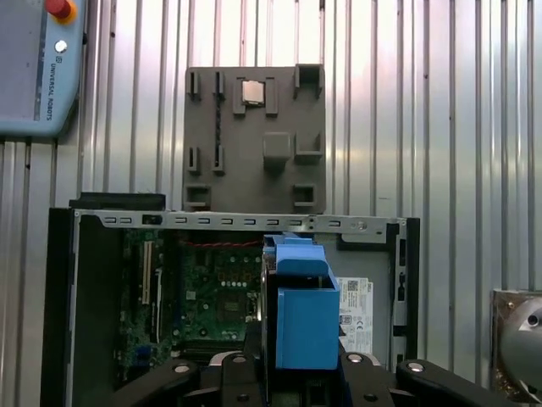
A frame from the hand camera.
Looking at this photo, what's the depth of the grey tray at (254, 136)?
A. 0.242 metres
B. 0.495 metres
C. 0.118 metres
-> B
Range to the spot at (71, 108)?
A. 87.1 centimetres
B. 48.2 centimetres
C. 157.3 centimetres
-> B
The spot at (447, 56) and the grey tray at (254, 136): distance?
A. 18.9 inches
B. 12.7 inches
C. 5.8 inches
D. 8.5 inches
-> B
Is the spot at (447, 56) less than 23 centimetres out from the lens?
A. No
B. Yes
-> A
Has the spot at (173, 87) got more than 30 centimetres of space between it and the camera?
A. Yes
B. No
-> A
